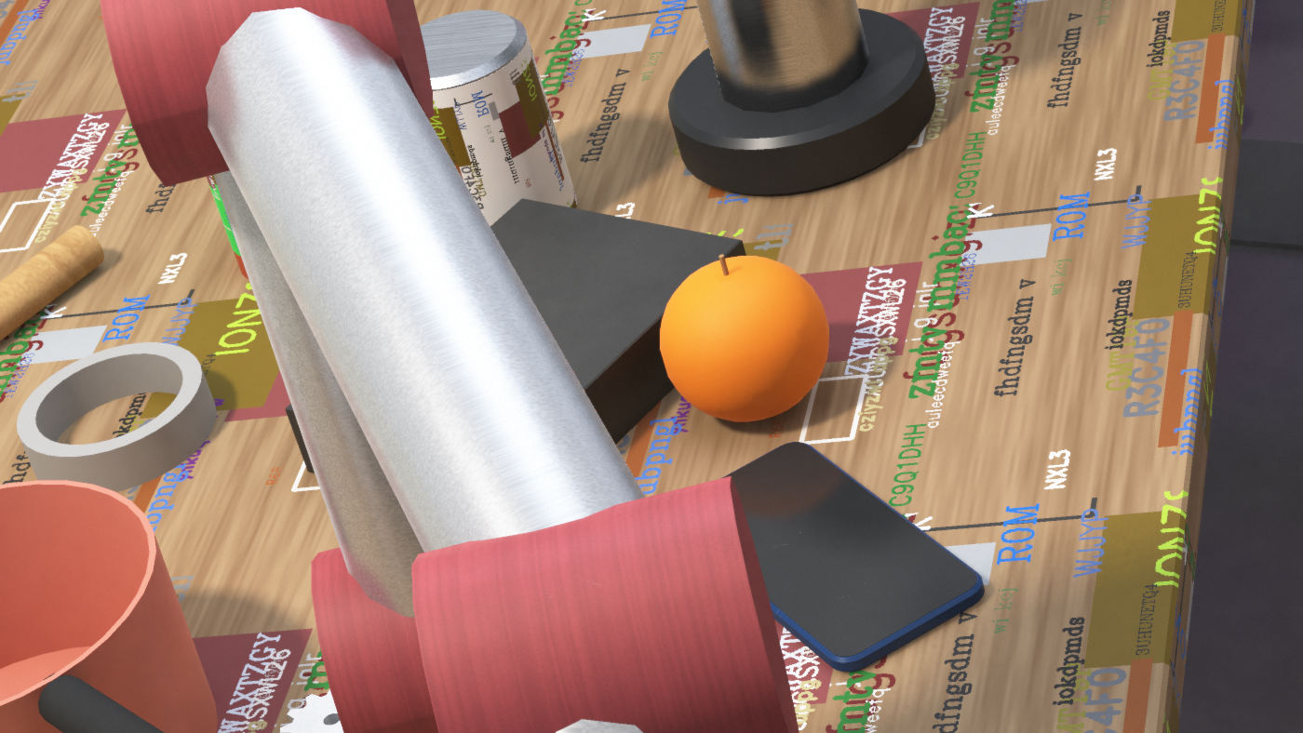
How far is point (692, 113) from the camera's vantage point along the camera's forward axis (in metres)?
1.93

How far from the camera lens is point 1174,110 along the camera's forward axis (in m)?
1.89

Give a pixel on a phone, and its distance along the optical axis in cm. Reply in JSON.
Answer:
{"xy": [845, 560], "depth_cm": 163.2}

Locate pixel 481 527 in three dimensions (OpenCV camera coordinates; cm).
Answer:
(-5.0, 4.7, 110.1)

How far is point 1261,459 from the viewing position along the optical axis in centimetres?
293.6

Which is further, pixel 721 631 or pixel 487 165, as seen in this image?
pixel 487 165

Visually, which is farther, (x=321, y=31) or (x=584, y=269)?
(x=584, y=269)

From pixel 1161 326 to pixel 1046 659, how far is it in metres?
0.24

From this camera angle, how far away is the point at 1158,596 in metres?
1.57

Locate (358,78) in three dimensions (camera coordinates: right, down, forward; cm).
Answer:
(-9.6, -9.5, 123.8)

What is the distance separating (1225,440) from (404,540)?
5.556ft

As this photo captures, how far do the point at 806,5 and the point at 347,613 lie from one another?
1.962 feet

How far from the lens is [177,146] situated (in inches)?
50.44

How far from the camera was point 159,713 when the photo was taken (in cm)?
160.1

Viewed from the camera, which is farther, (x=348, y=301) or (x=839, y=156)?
(x=839, y=156)

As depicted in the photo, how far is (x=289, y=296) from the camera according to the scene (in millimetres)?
1321

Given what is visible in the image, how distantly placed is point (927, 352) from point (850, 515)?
0.443 ft

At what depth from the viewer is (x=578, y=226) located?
1.86 metres
